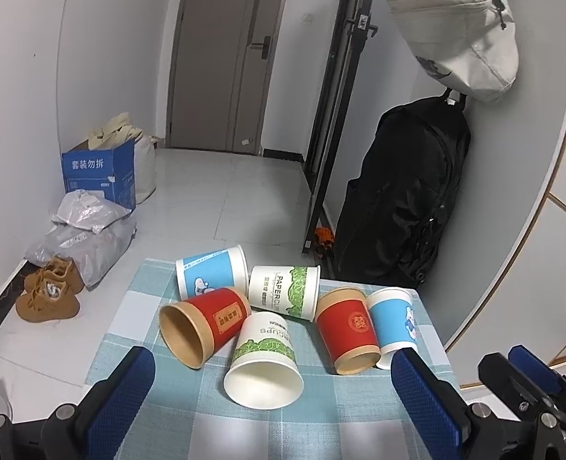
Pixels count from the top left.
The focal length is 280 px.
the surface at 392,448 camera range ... 19.6 centimetres.
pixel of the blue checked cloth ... 273,456
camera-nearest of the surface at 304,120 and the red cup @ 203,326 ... The red cup @ 203,326.
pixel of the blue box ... 97,174
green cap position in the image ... Not in frame.
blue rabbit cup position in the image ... 392,321
